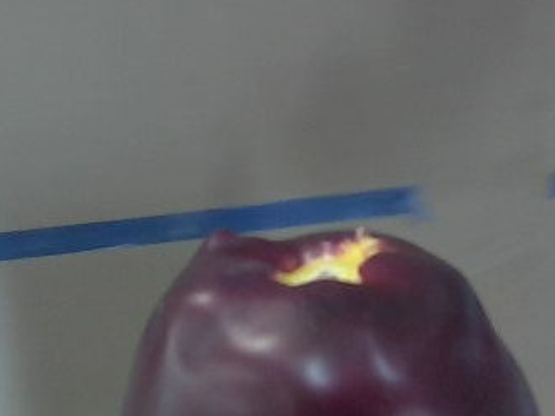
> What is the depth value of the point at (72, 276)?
Maybe 27 cm.
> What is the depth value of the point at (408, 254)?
Maybe 21 cm.
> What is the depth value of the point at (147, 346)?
Maybe 19 cm.
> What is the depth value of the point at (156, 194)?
Maybe 27 cm.
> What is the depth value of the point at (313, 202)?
Maybe 27 cm.
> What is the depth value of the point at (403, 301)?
Maybe 18 cm.
